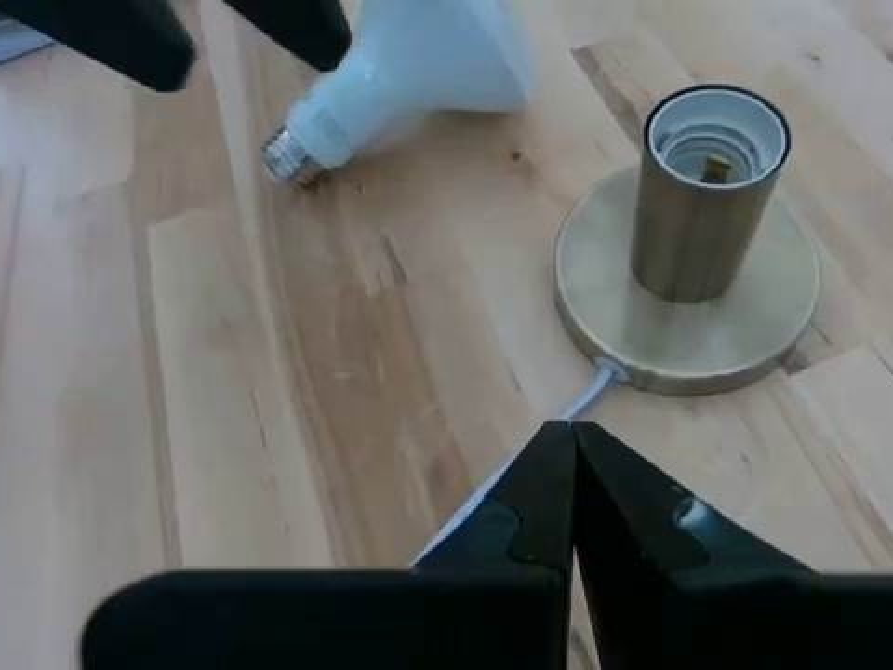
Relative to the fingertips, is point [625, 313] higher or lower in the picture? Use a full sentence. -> In the picture, point [625, 313] appears higher than the fingertips.
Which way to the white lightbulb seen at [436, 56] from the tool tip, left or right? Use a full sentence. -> Relative to the gripper, the white lightbulb seen at [436, 56] is on the left.
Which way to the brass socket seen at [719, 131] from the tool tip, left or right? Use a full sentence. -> Relative to the gripper, the brass socket seen at [719, 131] is on the right.
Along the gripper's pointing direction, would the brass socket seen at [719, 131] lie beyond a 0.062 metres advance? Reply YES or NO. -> YES
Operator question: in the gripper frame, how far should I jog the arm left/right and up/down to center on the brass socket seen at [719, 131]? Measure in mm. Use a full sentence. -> In the gripper's frame, pointing the fingers straight at the brass socket seen at [719, 131] calls for a shift of 51 millimetres right and 50 millimetres up.
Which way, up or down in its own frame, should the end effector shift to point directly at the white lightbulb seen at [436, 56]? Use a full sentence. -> For pointing at the white lightbulb seen at [436, 56], the required vertical shift in the gripper's own frame is up.
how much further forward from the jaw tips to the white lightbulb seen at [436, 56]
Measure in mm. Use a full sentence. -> Projected onto the approach axis, the distance from the fingertips to the white lightbulb seen at [436, 56] comes to 165 millimetres.
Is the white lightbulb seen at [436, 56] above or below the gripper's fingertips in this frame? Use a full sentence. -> In the frame, the white lightbulb seen at [436, 56] is above the gripper's fingertips.
